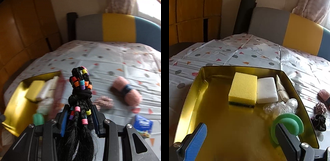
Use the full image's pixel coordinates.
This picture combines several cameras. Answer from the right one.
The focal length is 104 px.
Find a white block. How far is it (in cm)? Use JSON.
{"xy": [266, 90], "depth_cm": 27.3}
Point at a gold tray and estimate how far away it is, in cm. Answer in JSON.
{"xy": [189, 105], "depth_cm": 22.0}
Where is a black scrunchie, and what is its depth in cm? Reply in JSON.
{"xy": [319, 122], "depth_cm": 21.4}
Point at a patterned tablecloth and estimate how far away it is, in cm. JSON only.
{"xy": [243, 53], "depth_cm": 51.4}
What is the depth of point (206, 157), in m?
0.171
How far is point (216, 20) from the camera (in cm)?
105.8
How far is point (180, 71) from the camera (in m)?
0.364
